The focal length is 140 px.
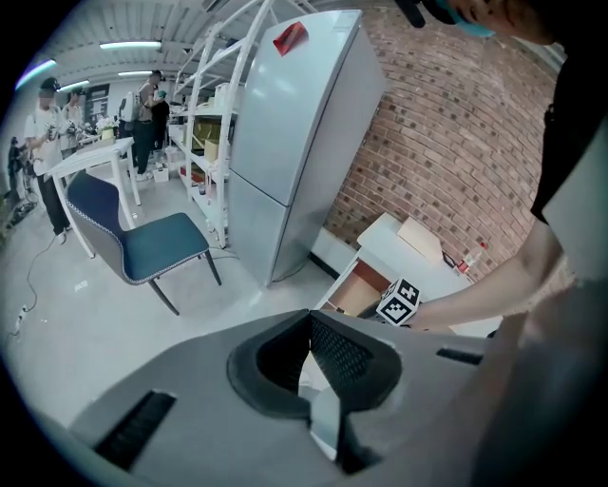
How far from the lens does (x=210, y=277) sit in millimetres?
909

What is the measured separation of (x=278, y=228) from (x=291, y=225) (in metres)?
0.09

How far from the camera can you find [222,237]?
3.525 feet

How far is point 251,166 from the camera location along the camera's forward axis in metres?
0.64

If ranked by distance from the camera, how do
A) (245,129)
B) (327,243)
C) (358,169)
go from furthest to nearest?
(327,243)
(358,169)
(245,129)

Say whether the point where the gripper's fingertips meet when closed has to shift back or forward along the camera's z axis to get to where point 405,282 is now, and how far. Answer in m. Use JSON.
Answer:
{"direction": "forward", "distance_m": 0.174}

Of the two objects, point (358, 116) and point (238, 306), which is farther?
point (238, 306)

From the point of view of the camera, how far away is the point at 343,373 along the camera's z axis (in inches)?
2.42

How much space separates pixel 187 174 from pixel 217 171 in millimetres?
899

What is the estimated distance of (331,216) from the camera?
45.93 inches

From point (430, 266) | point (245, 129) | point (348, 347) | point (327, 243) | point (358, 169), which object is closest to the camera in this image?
point (348, 347)

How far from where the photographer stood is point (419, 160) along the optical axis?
657mm

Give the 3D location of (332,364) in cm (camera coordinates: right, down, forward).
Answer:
(1.7, 7.6, 7.1)

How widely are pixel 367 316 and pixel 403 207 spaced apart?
2.557ft

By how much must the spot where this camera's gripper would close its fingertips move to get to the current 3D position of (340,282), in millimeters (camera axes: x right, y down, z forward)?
(130, 108, 440)

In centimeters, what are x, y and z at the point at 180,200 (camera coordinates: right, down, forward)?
(-154.6, -50.7, 139.2)

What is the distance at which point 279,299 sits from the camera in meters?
0.99

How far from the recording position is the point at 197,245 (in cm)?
58.8

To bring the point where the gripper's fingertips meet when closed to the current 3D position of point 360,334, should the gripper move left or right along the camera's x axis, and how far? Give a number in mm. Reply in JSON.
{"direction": "right", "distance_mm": 19}

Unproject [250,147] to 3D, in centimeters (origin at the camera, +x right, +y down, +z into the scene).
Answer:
(-27.3, -46.0, 60.6)

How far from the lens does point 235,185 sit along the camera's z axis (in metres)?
0.78

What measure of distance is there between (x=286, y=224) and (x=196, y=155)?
3.916 feet

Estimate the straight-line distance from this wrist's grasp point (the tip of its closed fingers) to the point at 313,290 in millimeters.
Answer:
1083

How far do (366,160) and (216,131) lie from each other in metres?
1.59

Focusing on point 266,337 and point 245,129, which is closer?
point 266,337

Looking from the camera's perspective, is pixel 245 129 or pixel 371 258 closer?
pixel 371 258
